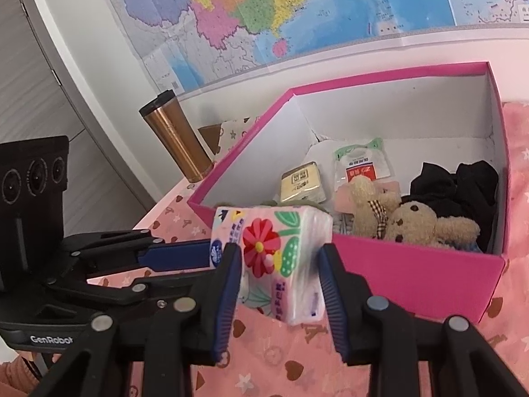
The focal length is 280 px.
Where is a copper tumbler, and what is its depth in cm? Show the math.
Location: (180, 137)
Edges: (165, 148), (192, 128)
Span in pixels = sqrt((192 - 165)^2 + (148 - 128)^2) = 34 px
True span ≈ 6.7 cm
Distance = focal length * true span / span in pixels = 280 * 6.7 / 34 = 55.2 cm
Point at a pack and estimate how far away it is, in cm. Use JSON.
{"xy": [276, 255], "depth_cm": 11.6}
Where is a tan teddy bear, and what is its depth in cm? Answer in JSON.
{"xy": [416, 221], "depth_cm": 18.0}
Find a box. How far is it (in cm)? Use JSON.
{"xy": [420, 278], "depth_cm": 14.9}
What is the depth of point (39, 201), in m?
0.124
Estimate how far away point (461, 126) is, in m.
0.289
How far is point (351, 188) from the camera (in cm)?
23.0
